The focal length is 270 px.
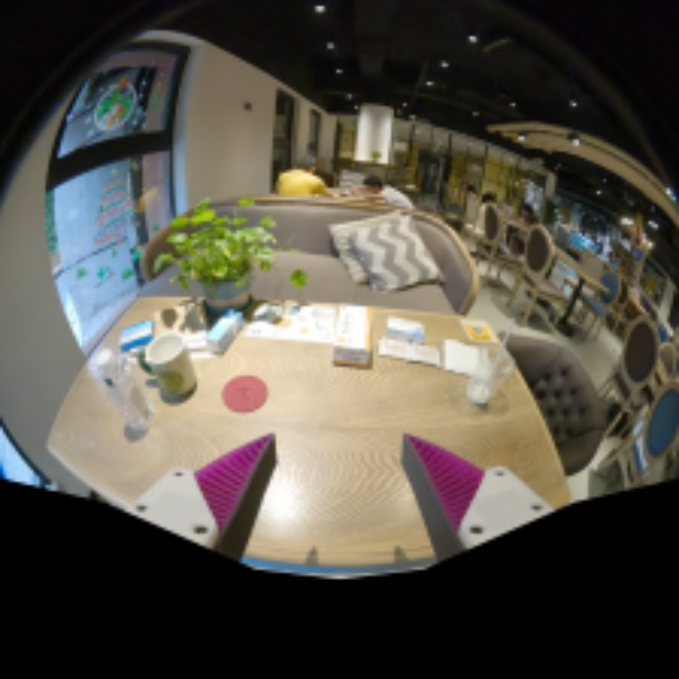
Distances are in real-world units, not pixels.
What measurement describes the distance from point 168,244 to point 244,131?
5.611 ft

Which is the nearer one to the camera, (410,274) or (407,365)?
(407,365)

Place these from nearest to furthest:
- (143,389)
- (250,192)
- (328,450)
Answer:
(328,450) < (143,389) < (250,192)

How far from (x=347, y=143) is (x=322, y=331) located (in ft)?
19.91

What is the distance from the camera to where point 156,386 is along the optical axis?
1.470ft

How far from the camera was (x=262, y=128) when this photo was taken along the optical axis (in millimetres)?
2294

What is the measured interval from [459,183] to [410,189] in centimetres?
155.4

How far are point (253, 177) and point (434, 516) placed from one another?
3267 millimetres

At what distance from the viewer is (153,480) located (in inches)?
11.62

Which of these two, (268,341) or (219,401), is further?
(268,341)

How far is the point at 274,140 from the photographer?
9.601 ft

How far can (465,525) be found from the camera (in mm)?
62

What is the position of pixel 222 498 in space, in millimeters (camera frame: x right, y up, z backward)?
(-45, -62, -81)

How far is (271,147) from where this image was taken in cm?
275.7

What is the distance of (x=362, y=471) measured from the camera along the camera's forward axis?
0.37m

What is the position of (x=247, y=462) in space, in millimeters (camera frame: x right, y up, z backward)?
(-45, -60, -113)

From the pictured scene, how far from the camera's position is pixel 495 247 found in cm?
241.9

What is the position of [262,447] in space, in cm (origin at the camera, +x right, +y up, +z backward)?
(-4.2, -5.8, -13.0)

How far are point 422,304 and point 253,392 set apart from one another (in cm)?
95.0

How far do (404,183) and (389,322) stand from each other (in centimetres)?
543.4

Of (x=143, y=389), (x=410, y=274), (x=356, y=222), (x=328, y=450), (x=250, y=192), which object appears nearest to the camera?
(x=328, y=450)

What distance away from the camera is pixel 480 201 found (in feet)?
10.36

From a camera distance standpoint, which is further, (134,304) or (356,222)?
(356,222)
